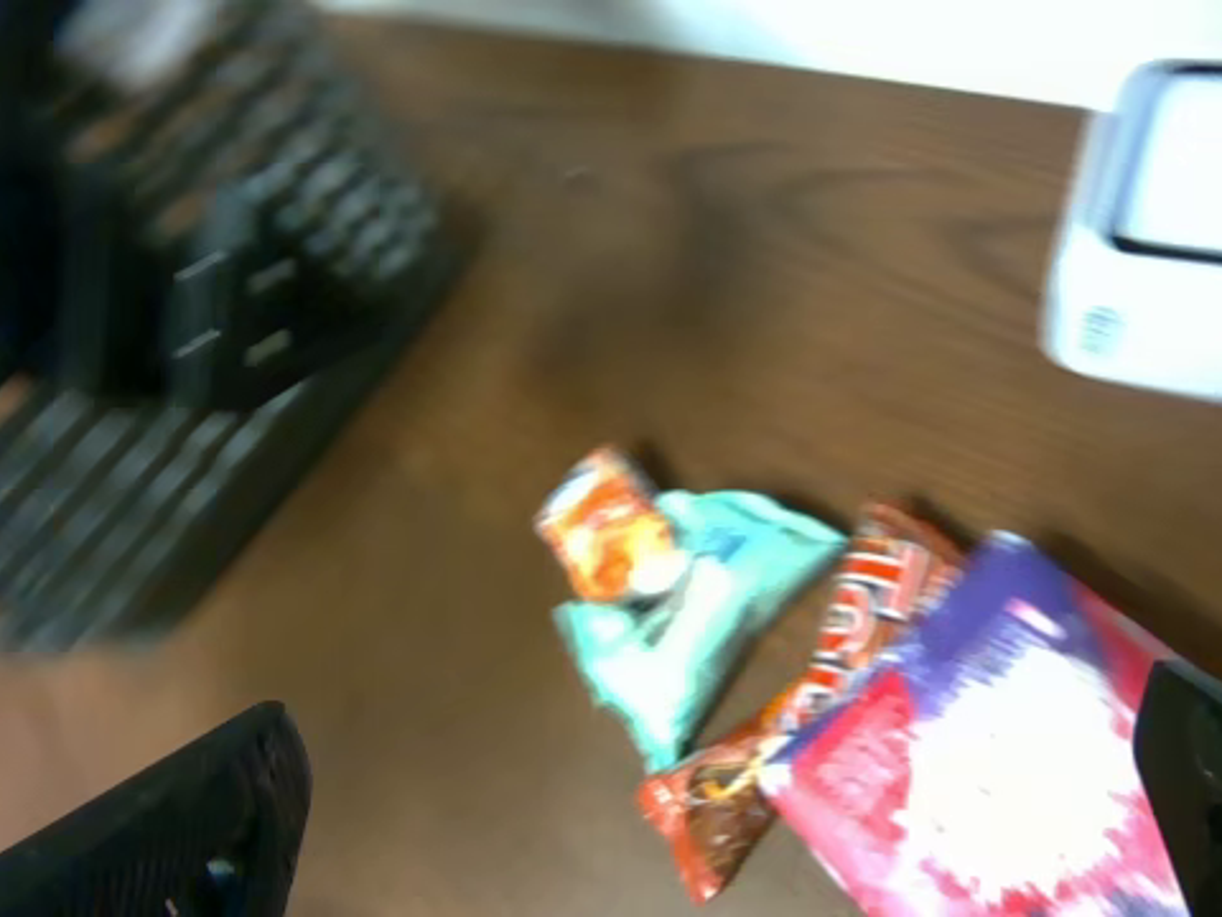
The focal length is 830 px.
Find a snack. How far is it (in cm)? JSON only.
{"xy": [701, 803], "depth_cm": 32.4}
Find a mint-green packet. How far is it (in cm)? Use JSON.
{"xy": [658, 653], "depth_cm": 34.5}
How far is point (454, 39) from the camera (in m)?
0.706
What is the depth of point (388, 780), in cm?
39.8
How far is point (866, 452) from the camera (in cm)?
39.8
